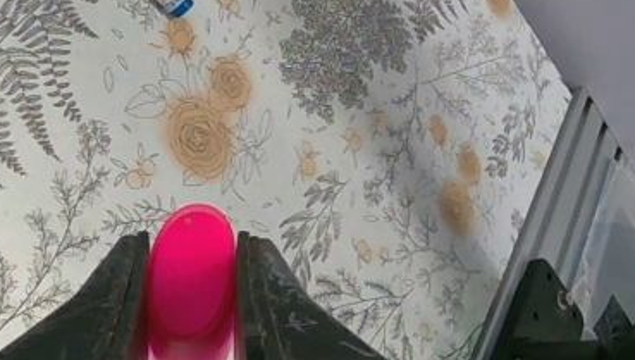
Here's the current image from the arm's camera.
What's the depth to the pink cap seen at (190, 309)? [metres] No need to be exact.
Close to 0.12 metres.
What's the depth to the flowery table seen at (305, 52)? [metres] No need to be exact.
Close to 0.45 metres.
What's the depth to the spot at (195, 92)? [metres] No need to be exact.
Close to 0.38 metres.
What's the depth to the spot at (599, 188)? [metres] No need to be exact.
Close to 0.69 metres.
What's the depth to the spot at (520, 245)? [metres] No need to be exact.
Close to 0.58 metres.
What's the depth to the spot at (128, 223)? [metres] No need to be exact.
Close to 0.34 metres.
